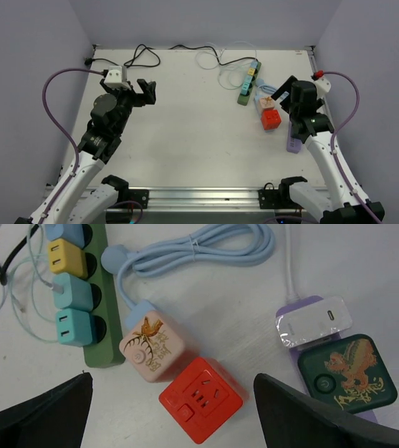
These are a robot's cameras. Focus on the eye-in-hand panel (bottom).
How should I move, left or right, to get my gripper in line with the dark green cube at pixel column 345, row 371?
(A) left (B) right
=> (B)
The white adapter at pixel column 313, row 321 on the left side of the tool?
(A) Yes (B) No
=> (B)
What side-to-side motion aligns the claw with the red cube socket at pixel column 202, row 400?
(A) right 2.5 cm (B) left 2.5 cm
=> (A)
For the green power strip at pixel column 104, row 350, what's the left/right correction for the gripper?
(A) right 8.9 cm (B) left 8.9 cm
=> (B)
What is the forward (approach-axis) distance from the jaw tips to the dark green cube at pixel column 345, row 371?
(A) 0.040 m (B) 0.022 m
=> (A)
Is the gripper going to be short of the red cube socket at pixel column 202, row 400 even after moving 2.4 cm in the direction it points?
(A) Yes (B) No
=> (A)
